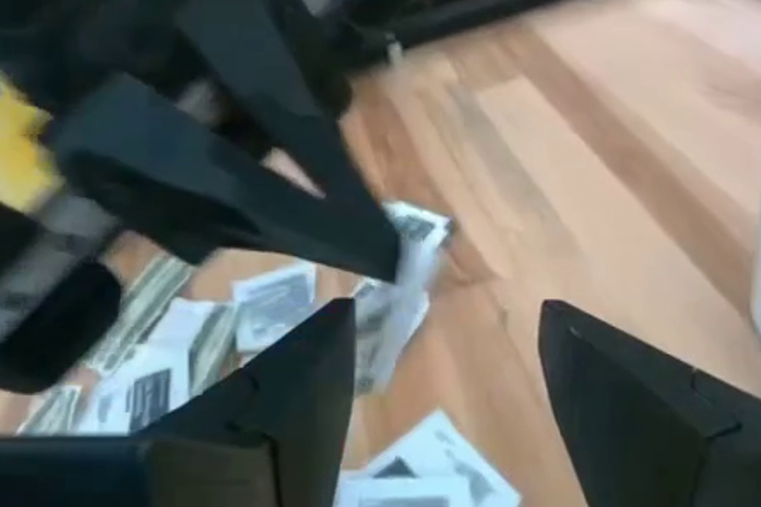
[INFO] sideways offset of the small packet at (404,258) from fingertips: Left 1.2 centimeters
[INFO] hand-cam up/down offset from the gripper's centerline to the small packet at (404,258): Up 0.3 centimeters
